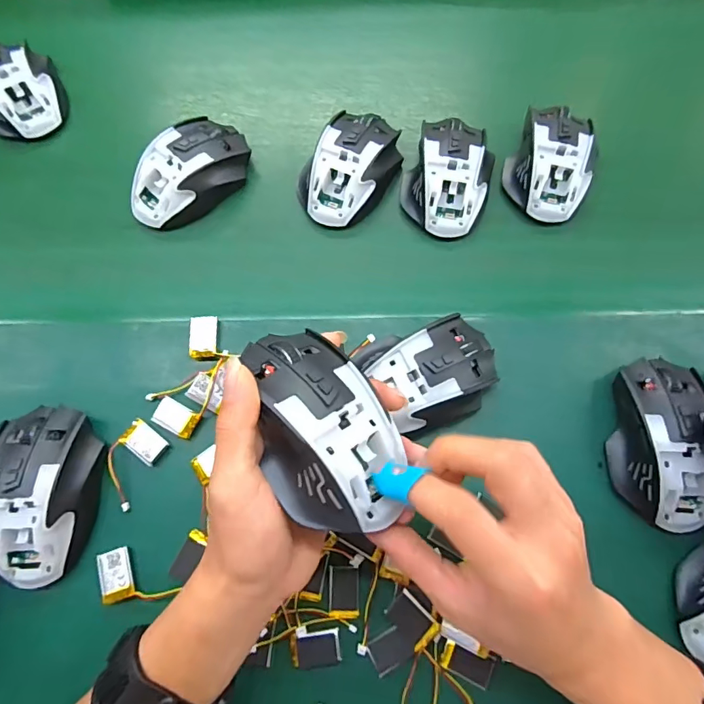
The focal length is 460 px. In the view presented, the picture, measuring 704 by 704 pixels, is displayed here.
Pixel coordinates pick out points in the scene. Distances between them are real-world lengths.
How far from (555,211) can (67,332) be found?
42.4 centimetres

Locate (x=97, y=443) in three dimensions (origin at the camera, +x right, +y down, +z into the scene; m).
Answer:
(-0.184, 0.065, 0.341)

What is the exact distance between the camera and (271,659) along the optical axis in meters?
0.309

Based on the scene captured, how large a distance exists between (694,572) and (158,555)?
36.5 cm

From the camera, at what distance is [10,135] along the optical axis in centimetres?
43.7

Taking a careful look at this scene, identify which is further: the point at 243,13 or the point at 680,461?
the point at 243,13

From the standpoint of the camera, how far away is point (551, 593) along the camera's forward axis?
199mm

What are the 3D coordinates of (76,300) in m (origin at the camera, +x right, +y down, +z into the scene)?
(-0.232, -0.044, 0.393)

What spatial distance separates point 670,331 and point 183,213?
0.421 m

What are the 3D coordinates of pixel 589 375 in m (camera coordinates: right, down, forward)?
(0.190, 0.018, 0.370)

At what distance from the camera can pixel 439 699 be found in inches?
11.95

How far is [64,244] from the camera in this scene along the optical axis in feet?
1.335

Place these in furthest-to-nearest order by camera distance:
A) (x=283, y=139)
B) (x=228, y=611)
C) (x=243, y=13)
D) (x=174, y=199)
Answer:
(x=243, y=13), (x=283, y=139), (x=174, y=199), (x=228, y=611)

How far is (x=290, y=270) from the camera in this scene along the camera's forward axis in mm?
400

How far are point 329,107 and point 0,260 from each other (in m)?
0.330

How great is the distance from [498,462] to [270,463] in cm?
11.0

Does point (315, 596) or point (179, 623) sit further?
point (315, 596)

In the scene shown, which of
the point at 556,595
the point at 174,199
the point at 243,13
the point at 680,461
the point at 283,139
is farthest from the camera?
the point at 243,13

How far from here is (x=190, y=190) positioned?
0.393 meters

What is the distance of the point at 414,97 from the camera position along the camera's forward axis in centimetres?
45.1

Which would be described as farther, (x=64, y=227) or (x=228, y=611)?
(x=64, y=227)

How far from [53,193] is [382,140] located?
301 millimetres

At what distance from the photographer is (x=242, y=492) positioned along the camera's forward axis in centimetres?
21.4
